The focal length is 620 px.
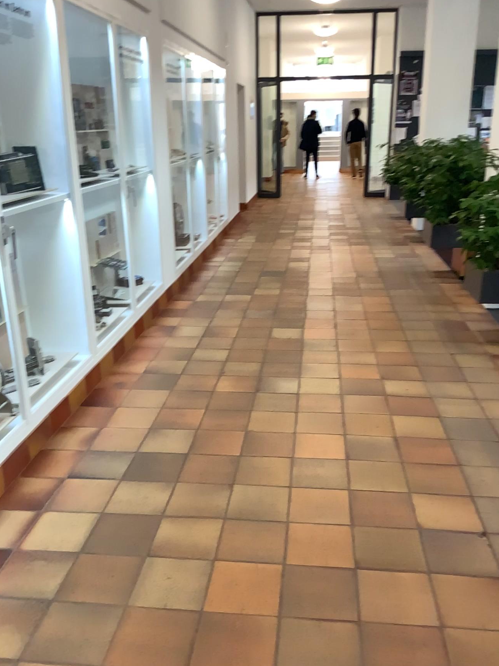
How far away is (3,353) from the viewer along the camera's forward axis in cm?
294

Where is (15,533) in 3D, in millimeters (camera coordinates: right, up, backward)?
(-912, -780, -2393)

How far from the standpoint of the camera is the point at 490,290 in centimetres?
440

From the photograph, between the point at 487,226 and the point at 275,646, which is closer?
the point at 275,646

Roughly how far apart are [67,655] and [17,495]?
0.97 m

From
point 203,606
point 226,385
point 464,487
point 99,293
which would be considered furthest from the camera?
point 99,293

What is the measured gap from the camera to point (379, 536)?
232 cm

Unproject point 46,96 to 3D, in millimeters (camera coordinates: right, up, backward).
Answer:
(-1095, 1280, -3349)

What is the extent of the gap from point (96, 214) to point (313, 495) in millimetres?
3046

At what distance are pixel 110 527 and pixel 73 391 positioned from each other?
4.27 feet

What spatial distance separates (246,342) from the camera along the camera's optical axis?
4.44 metres

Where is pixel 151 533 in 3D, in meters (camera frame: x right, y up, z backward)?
(-0.38, -0.78, -2.38)

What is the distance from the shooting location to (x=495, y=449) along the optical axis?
2.92m

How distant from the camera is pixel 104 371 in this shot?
3.96 metres

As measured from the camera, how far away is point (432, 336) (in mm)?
4463

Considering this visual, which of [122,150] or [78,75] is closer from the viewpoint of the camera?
[78,75]

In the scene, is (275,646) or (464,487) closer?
(275,646)

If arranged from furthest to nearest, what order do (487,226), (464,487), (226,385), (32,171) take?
(487,226) > (226,385) > (32,171) > (464,487)

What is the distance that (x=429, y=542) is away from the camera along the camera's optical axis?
7.49 feet

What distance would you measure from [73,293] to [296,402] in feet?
4.85

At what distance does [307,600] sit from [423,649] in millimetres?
388

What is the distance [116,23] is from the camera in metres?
4.16

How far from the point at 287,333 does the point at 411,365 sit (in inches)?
39.9
